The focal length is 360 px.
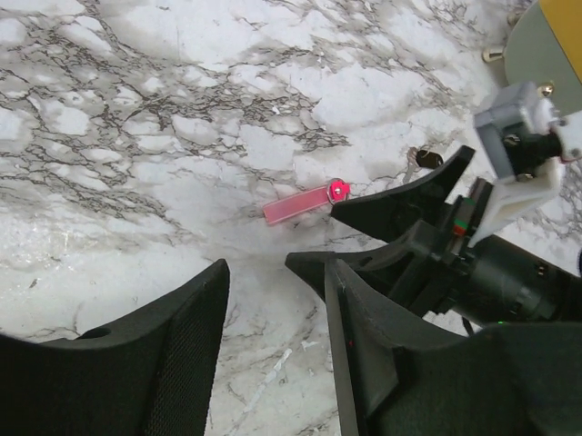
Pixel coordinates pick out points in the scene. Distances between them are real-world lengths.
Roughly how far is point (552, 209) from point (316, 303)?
478 millimetres

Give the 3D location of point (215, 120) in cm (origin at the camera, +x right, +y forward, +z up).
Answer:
(-6.9, 31.2, 9.0)

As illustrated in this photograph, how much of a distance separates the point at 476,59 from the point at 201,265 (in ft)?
1.659

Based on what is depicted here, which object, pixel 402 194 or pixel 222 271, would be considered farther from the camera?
pixel 402 194

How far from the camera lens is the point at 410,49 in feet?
1.493

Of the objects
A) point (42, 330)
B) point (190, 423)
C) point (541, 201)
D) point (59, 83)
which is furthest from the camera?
point (59, 83)

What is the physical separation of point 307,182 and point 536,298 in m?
0.212

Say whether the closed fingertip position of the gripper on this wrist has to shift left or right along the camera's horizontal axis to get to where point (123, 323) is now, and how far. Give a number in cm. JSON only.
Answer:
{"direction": "left", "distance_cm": 3.2}

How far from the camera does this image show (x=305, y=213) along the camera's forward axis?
345mm

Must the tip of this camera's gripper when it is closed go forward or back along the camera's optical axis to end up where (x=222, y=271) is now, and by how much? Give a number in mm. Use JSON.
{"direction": "back", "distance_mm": 21}

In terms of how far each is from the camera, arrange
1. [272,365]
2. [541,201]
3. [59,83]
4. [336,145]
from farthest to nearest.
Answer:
1. [336,145]
2. [272,365]
3. [59,83]
4. [541,201]

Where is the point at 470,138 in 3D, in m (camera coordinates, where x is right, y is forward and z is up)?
(0.246, 0.493, 0.118)

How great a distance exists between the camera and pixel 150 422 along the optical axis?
0.221 ft

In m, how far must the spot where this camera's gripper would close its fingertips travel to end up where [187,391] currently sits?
0.073

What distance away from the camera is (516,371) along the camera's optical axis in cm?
3.1

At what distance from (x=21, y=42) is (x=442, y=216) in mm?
325

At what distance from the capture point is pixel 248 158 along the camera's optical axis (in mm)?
323

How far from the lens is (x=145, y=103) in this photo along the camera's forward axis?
28.4cm

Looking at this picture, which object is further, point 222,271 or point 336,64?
point 336,64

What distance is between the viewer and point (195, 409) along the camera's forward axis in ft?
0.292

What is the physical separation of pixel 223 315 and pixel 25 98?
23.5 centimetres

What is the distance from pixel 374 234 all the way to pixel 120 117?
22.6 centimetres

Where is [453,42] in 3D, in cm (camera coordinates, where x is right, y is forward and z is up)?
(22.7, 50.4, 25.8)

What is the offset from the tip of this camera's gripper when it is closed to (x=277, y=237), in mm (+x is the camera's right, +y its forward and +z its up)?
(-8, 177, 5)

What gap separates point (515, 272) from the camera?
0.204m

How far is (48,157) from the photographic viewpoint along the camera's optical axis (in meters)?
0.247

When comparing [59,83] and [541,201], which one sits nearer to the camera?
[541,201]
